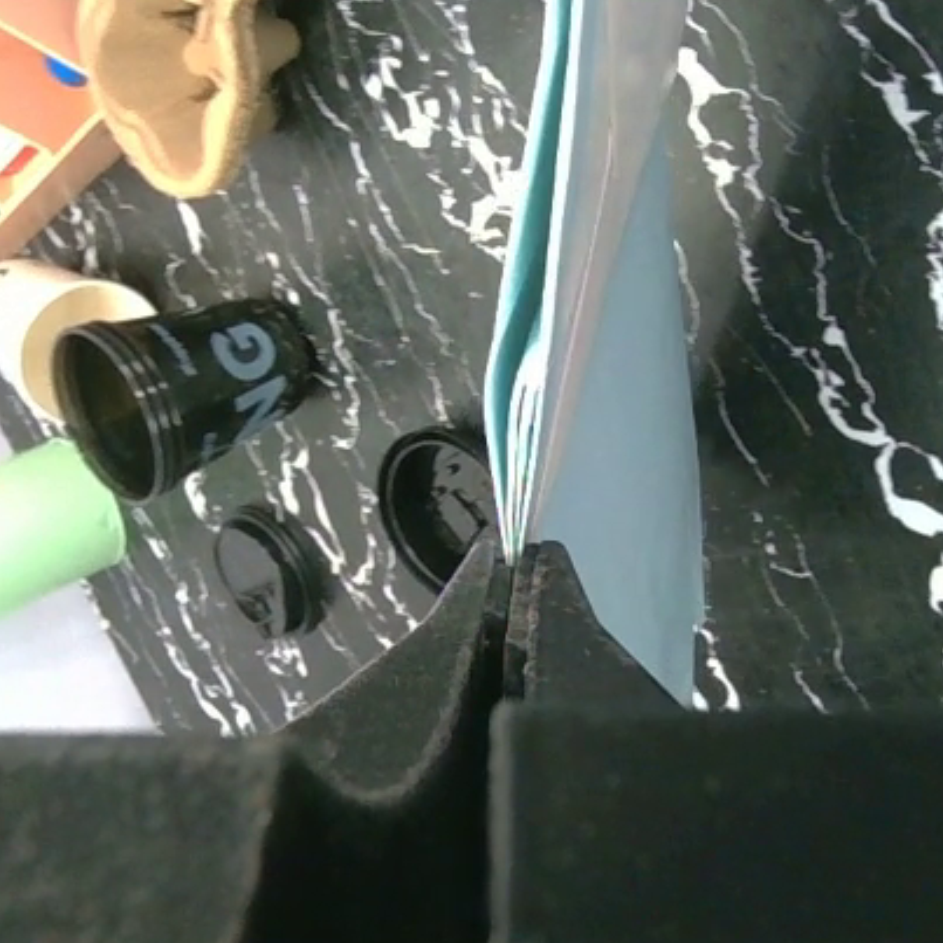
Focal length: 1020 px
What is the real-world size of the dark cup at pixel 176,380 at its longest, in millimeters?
126 millimeters
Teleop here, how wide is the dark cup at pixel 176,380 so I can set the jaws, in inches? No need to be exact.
3 inches
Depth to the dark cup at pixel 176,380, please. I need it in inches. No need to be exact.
18 inches
